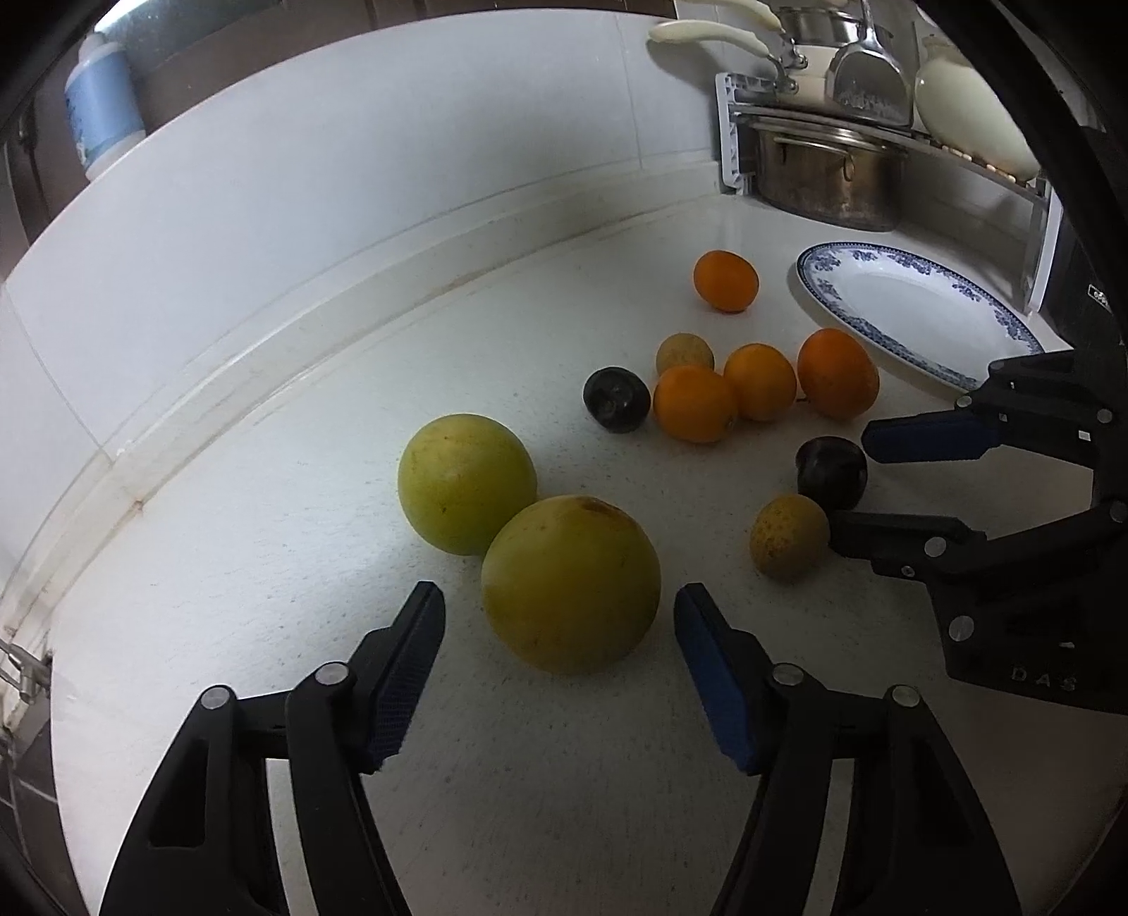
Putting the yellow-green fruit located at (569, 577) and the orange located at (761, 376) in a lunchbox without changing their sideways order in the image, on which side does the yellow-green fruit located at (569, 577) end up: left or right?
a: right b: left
b
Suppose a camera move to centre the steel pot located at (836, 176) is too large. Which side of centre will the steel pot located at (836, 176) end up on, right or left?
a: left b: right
a
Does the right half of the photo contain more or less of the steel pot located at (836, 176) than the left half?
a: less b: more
b
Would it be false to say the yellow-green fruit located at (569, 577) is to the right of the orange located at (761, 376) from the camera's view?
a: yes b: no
a
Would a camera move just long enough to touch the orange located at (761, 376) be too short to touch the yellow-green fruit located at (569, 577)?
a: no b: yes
a
